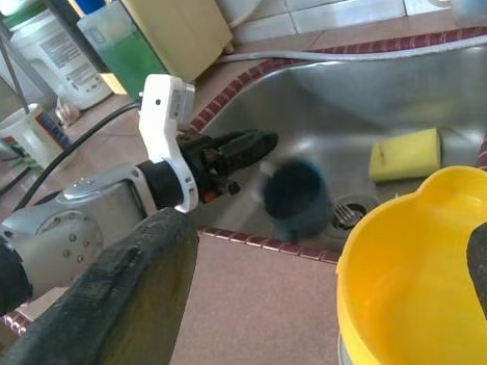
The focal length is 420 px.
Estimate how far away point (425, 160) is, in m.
0.551
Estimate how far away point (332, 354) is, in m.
0.255
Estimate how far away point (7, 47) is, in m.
0.830
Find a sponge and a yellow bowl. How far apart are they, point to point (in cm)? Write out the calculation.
Sponge: pixel (408, 155), depth ≈ 57.0 cm
Yellow bowl: pixel (420, 346), depth ≈ 18.3 cm
Offset in the image plane ≈ 16.2 cm
Depth offset = 57.0 - 18.3 = 38.7 cm
Distance = sqrt(offset in the image plane^2 + depth offset^2) = sqrt(16.2^2 + 38.7^2) = 42.0 cm
